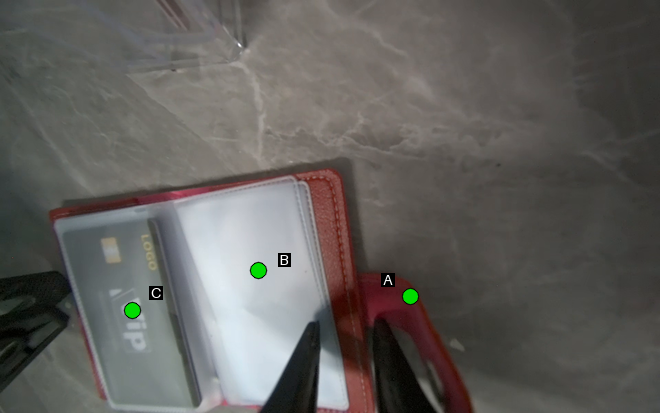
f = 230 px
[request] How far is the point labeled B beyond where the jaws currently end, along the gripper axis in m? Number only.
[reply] 0.015
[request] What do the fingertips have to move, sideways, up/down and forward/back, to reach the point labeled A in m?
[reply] 0.026 to the right, 0.016 up, 0.002 forward
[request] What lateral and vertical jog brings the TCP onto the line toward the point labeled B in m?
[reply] 0.036 to the left, 0.017 up
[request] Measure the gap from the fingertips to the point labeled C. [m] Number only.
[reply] 0.097
